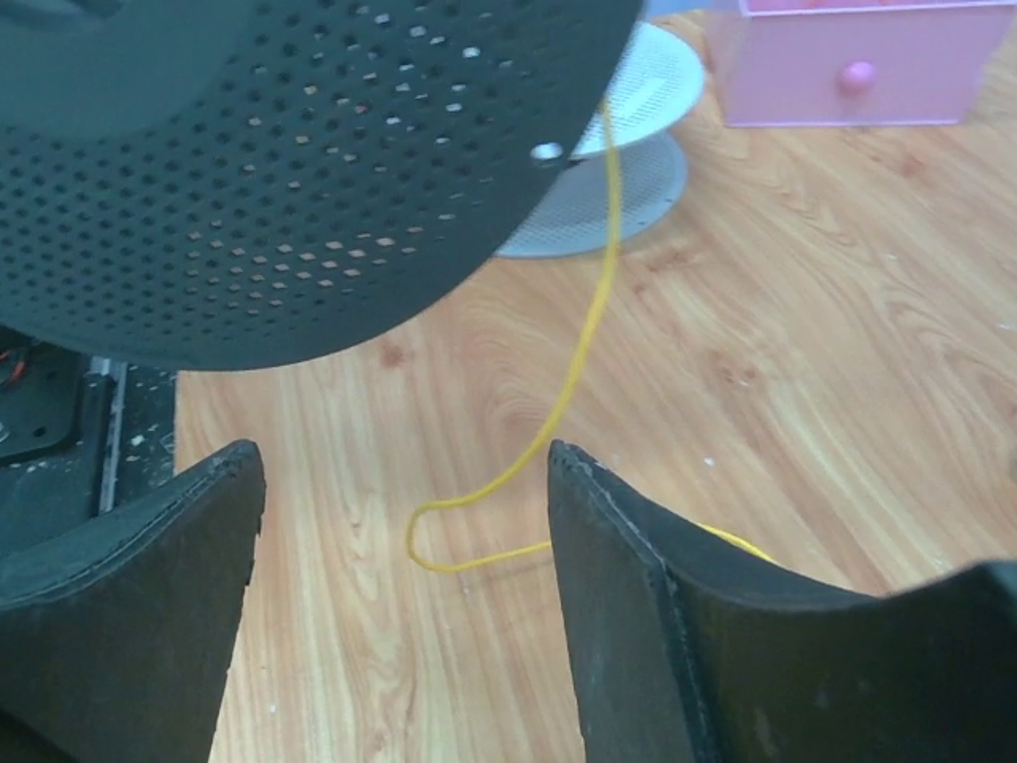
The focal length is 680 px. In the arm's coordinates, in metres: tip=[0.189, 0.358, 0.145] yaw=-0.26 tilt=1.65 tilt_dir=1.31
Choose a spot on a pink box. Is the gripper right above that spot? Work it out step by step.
Pink box: at (819, 62)
Where the gripper would land: (446, 687)
Error right in the image: about 0.250 m
Error up in the image: about 0.361 m
Image right, in the arm's axes = (cos(yaw), sin(yaw)) = (cos(-0.26), sin(-0.26)) = (0.966, -0.257)
Image up, in the arm's axes = (-sin(yaw), cos(yaw)) = (0.257, 0.966)
Move = error right * image right + error up * image up = 0.250 * (0.966, -0.257) + 0.361 * (0.257, 0.966) = (0.334, 0.284) m
Goal = tip + move = (0.189, 0.358) + (0.334, 0.284) = (0.523, 0.642) m
Length of the move = sqrt(0.334^2 + 0.284^2) = 0.438 m
Lined up (within 0.02 m)? 0.438 >= 0.02, so no
